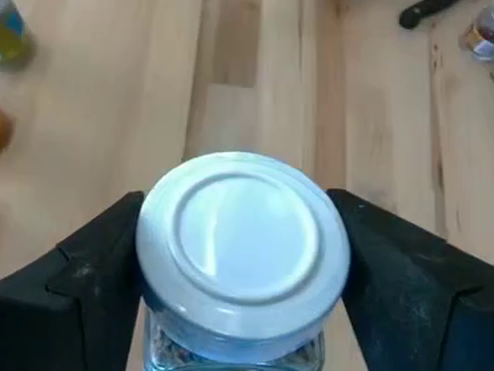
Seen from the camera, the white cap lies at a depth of 3in.
